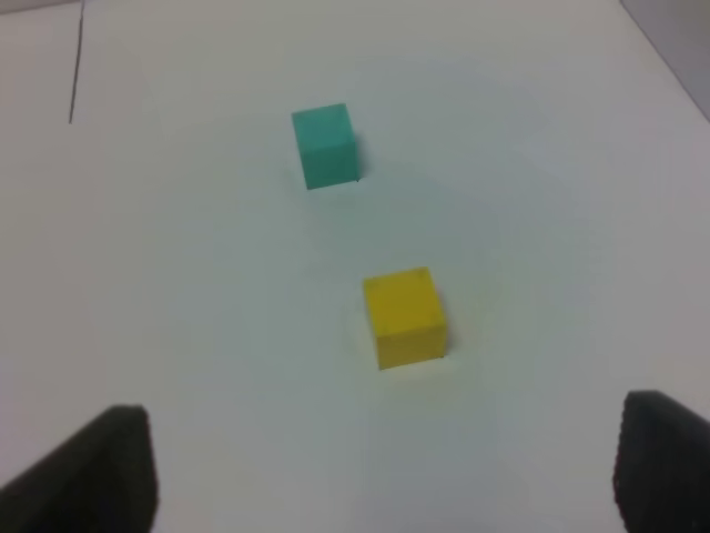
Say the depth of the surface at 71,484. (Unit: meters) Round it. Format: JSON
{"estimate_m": 0.09}

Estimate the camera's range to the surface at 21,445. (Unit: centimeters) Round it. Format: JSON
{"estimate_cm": 38}

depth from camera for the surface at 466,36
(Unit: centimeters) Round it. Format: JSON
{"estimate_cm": 60}

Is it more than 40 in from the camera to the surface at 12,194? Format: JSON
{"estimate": false}

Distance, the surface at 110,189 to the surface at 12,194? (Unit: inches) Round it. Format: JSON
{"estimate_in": 3}

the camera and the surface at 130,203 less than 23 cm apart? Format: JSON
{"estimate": false}

